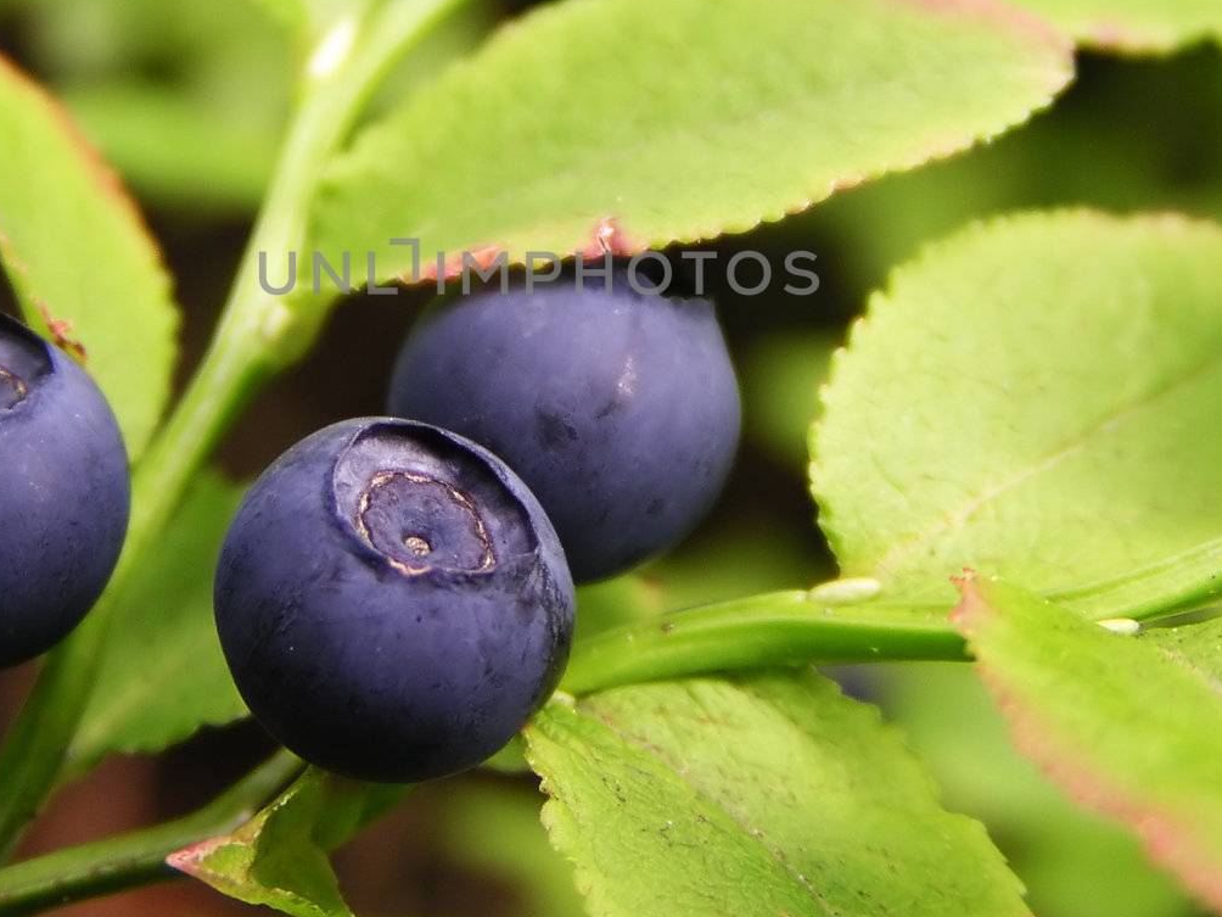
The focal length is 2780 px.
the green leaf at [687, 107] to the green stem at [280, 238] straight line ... 1.0 centimeters.
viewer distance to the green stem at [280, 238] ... 6.5 centimeters.
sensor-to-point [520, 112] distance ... 6.4 centimeters.
